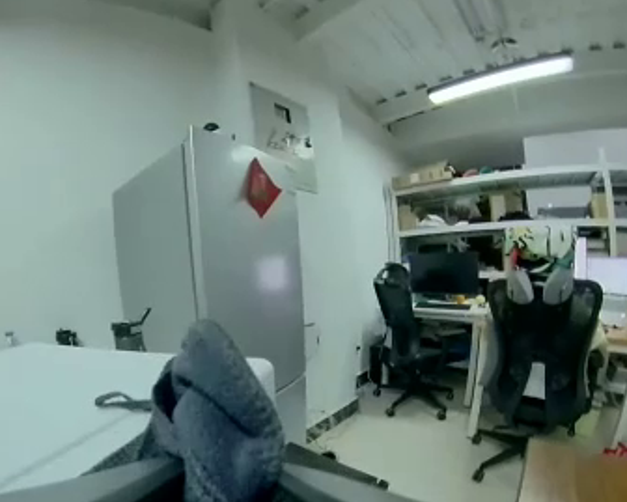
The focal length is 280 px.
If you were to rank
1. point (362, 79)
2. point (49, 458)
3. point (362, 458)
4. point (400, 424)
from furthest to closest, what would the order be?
point (362, 79) → point (400, 424) → point (362, 458) → point (49, 458)

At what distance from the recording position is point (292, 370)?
1013 millimetres

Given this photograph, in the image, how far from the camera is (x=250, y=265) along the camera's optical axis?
2.827 feet

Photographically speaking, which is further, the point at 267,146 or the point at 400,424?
the point at 400,424

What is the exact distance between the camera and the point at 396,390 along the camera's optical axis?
235.2 cm

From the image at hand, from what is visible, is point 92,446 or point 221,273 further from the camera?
point 221,273

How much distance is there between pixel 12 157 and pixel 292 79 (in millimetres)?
1623

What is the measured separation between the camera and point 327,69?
216.8 centimetres

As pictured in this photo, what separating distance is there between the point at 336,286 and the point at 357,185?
1.14 metres

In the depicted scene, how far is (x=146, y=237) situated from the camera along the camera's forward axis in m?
0.84

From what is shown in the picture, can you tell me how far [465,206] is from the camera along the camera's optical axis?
11.119ft

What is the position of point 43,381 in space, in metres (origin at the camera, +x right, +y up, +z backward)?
(-0.251, -0.112, -0.166)

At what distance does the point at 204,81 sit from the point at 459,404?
2893mm

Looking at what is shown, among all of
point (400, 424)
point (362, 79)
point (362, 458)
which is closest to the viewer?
point (362, 458)

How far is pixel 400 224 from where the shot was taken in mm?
3085

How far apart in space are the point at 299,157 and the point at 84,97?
116.9cm

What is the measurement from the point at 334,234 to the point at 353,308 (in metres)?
0.56

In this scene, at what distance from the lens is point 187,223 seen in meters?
0.73

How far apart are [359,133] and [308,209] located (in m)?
1.55

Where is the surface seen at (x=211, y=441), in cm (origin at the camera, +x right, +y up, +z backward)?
(-2.8, -5.6, -6.6)

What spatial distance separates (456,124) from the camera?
10.198 feet

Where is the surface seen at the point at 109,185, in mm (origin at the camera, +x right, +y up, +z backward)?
(-871, 341, -1058)

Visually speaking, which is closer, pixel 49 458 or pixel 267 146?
pixel 49 458
